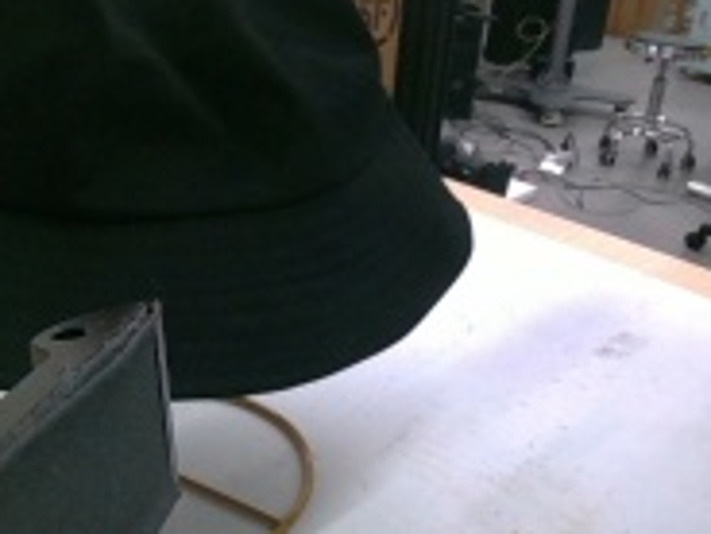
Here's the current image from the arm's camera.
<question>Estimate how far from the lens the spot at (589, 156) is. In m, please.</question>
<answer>3.42 meters</answer>
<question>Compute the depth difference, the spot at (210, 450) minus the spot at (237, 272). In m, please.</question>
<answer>0.16 meters</answer>
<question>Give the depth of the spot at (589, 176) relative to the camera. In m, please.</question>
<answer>3.21 meters</answer>
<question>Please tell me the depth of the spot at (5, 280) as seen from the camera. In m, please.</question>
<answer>0.30 meters</answer>
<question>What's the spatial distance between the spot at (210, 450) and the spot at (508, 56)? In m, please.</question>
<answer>4.10 meters</answer>
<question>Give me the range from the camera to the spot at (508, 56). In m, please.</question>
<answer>4.31 meters</answer>
